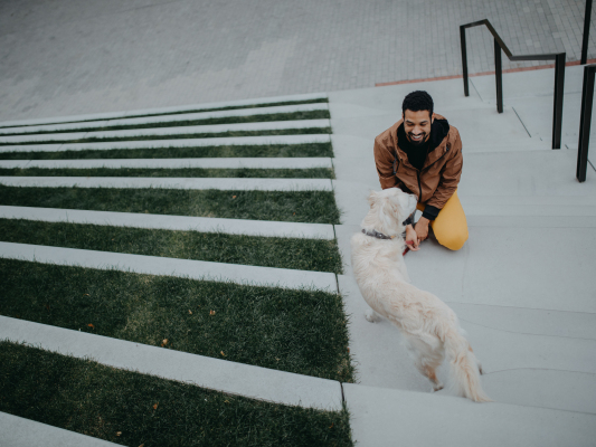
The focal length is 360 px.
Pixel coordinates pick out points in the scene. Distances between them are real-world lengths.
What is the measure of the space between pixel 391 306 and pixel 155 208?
3.57 meters

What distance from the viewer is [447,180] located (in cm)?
360

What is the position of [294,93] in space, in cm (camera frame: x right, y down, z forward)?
(-8, -304, 835)

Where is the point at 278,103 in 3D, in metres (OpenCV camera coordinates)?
(-0.40, -2.53, 7.53)

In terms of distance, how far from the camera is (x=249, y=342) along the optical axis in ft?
10.3

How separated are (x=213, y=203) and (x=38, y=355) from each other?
2.47 m

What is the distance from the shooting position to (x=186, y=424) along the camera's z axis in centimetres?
265

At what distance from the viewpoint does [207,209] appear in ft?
15.5

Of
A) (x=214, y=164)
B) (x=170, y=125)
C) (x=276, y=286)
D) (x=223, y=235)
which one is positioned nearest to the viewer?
(x=276, y=286)

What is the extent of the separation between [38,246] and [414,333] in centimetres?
457

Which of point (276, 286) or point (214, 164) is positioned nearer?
point (276, 286)

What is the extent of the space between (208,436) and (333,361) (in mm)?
1087

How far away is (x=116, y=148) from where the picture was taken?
21.2ft

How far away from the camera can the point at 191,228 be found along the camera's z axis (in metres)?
4.45

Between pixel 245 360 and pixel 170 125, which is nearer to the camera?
pixel 245 360

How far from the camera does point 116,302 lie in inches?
144

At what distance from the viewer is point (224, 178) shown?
5.23 m

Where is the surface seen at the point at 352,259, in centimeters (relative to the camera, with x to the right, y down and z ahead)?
(48, 31, 310)

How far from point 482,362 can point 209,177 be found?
4157 mm

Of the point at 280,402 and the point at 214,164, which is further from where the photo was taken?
the point at 214,164

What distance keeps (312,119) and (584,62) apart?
16.2 ft

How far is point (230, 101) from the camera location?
28.0 ft

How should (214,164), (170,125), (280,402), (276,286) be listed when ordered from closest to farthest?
(280,402) → (276,286) → (214,164) → (170,125)
